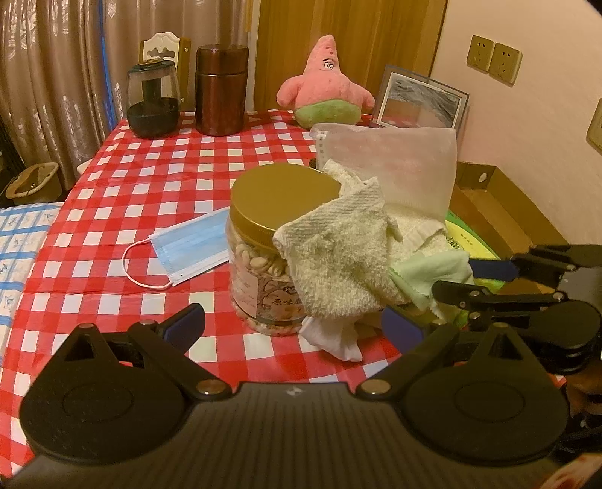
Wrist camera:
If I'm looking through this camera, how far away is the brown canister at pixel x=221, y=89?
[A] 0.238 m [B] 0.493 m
[B]
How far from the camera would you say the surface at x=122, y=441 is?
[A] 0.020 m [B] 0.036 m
[B]
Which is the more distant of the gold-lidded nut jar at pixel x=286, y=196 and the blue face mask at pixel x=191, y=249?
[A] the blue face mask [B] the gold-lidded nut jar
[A]
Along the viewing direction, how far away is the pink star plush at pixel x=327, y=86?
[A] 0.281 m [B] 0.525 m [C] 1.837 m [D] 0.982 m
[B]
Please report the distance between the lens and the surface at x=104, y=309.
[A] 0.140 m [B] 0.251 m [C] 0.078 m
[B]
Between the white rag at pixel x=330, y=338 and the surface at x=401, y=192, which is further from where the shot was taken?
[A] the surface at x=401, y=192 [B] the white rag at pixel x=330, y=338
[A]
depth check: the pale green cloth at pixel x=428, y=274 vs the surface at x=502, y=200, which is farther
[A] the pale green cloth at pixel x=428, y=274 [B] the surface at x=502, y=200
[B]
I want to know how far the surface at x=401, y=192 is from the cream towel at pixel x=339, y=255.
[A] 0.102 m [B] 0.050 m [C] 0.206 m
[A]
